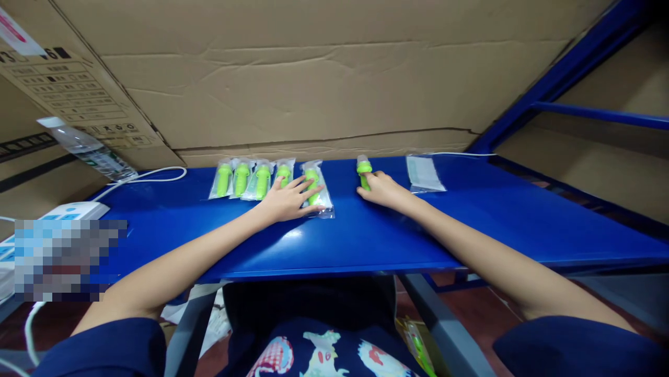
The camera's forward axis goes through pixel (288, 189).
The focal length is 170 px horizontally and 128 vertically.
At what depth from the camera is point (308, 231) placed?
308 millimetres

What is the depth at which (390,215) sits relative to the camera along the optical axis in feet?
1.054

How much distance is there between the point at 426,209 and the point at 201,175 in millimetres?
573

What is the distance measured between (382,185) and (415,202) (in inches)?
2.51

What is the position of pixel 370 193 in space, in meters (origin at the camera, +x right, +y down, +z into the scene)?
(0.159, 0.010, 0.321)

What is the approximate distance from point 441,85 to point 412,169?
0.246 metres

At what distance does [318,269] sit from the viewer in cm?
26.4

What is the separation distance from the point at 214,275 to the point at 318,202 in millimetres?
246

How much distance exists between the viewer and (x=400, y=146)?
0.504 meters

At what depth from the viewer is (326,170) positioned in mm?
428

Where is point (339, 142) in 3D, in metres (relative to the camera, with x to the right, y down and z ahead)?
(0.149, -0.178, 0.478)

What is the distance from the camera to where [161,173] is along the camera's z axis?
0.504 m

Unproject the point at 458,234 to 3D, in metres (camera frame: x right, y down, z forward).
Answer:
(0.242, 0.085, 0.236)

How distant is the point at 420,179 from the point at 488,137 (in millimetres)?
282

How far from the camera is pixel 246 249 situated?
0.280m

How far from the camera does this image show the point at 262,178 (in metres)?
0.426

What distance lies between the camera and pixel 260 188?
392mm

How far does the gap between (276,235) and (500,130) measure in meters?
0.674
